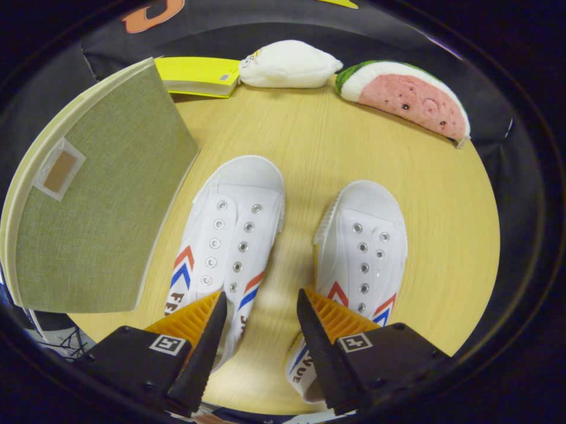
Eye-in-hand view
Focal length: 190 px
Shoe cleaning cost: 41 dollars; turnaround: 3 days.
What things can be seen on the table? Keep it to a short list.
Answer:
Two white shoes, a green fabric box, a yellow object, a white plush item, a watermelon-slice pouch
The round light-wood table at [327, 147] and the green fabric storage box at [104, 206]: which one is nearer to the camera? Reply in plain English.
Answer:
Weighing the round light-wood table at [327, 147] against the green fabric storage box at [104, 206] for camera distance, the nearer is the green fabric storage box.
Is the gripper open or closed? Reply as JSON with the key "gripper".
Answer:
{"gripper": "open"}
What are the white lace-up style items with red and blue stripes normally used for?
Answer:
Wearing on the feet
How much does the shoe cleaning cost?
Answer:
41 dollars
